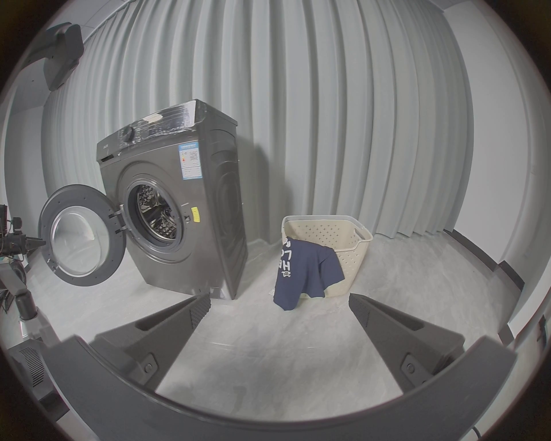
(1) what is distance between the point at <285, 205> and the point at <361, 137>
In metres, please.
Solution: Approx. 0.709m.
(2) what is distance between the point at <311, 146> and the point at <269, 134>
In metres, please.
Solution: Approx. 0.271m.
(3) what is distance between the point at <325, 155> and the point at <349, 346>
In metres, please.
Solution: Approx. 1.034m.
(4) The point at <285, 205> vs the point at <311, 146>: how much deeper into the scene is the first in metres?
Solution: Approx. 0.242m.
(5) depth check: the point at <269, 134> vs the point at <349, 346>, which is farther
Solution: The point at <269, 134>.
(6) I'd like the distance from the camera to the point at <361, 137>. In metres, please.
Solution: Approx. 0.814m.
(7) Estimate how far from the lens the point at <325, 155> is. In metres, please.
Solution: Approx. 0.891m.
